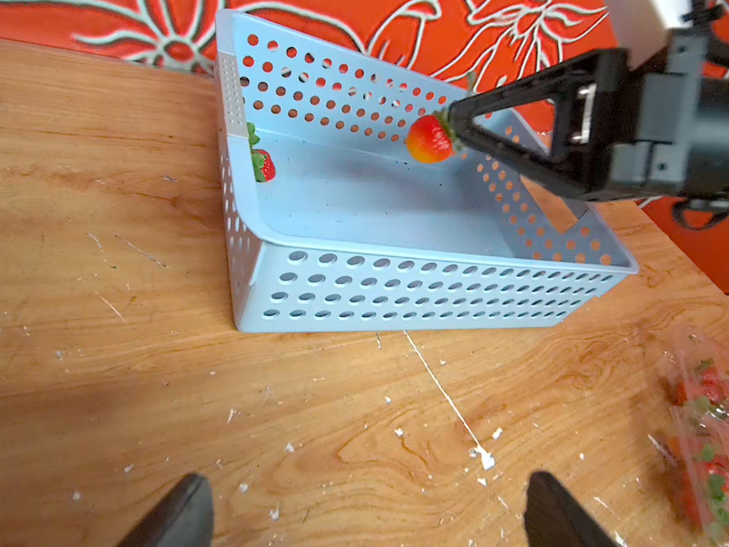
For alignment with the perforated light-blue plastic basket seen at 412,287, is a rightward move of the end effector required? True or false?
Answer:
true
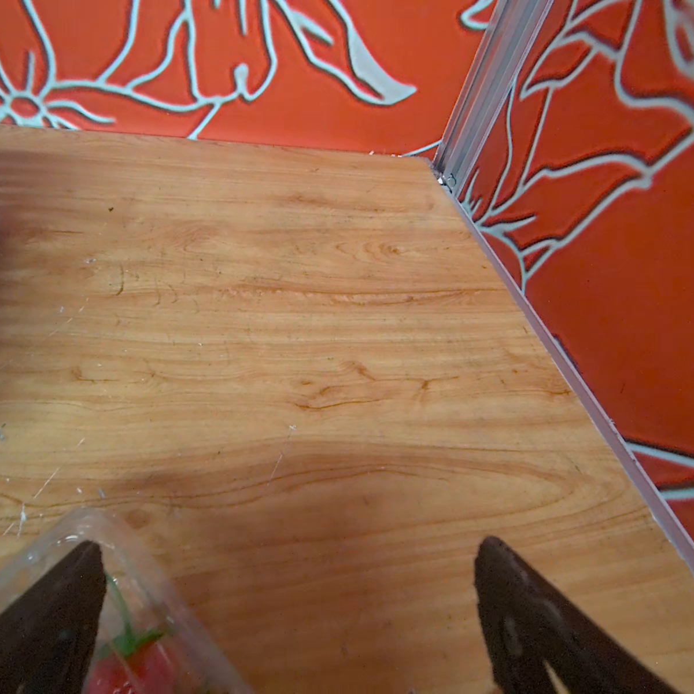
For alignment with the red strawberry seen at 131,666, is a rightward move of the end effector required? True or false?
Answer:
false
